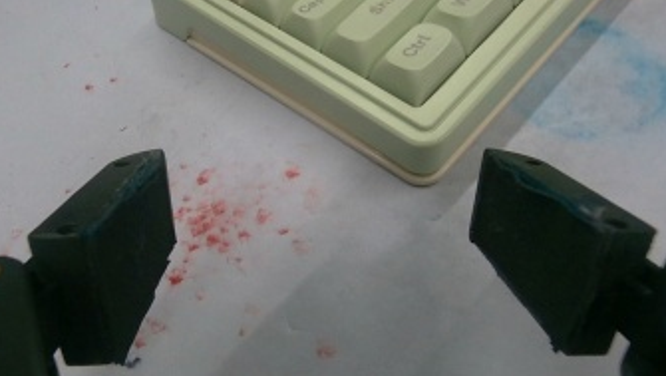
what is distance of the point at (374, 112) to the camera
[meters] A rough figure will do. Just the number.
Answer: 0.12
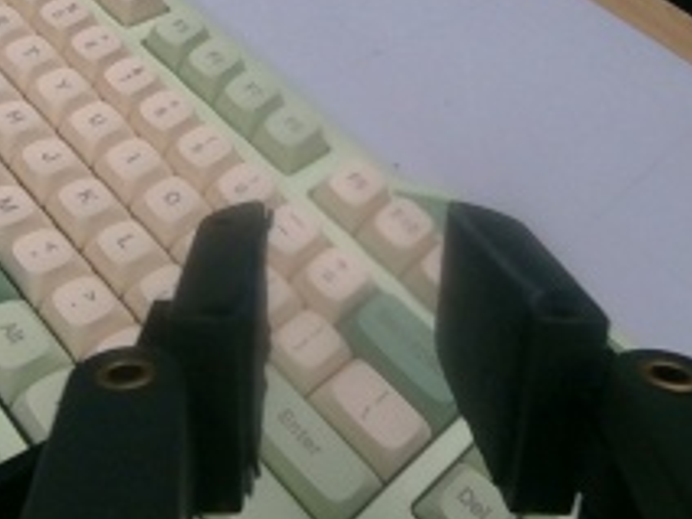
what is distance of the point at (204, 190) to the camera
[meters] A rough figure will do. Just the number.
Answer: 0.20
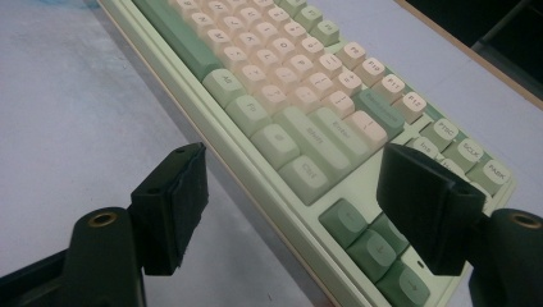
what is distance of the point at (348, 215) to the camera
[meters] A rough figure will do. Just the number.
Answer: 0.13
